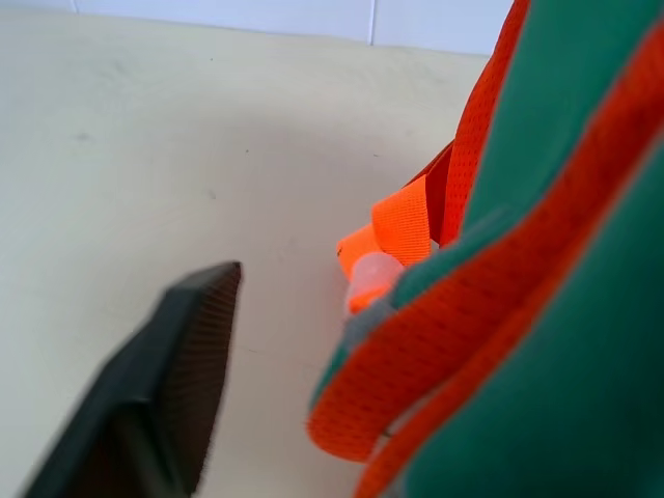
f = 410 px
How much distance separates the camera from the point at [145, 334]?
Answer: Close to 6.7 cm.
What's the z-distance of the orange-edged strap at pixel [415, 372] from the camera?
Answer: Estimated at 6.8 cm.
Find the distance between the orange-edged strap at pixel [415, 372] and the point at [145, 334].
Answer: I'd say 4.5 cm.
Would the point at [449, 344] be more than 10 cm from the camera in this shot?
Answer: No
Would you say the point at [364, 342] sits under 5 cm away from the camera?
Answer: No
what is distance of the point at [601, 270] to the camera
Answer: 5.2 cm, roughly.
